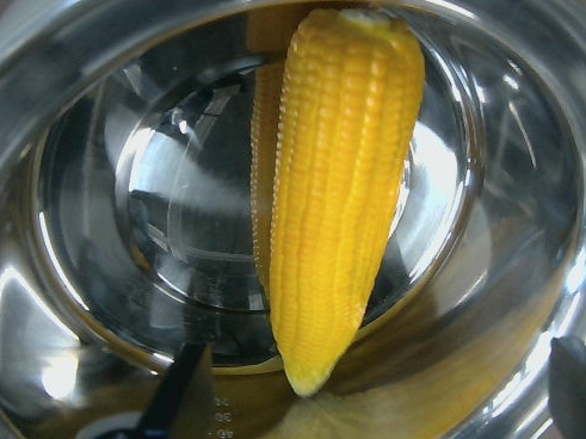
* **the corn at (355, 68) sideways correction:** left: 0.5 cm
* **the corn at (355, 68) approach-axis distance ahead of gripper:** 2.3 cm
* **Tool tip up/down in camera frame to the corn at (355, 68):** up
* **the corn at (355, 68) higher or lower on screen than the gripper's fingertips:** higher
